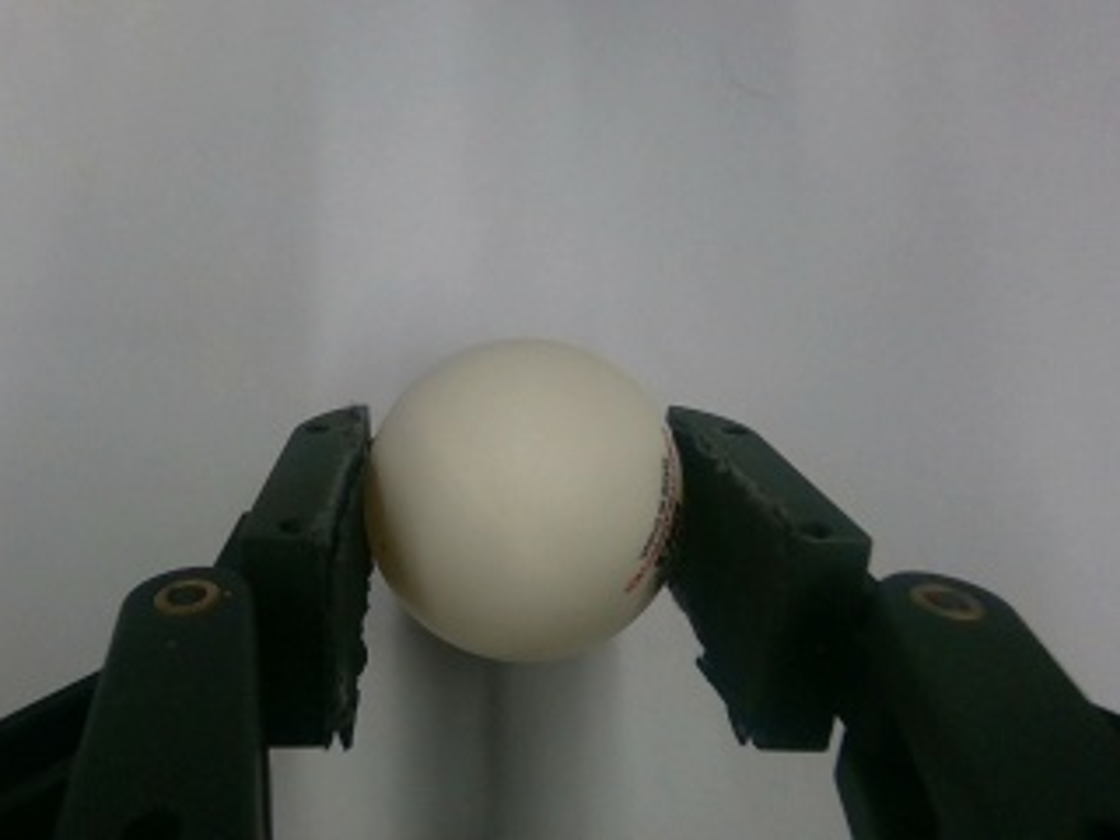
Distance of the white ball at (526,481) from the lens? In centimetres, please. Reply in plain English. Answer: The z-distance from the camera to the white ball at (526,481) is 7.2 cm.
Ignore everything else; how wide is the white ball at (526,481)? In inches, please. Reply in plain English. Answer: The white ball at (526,481) has a width of 1.3 in.
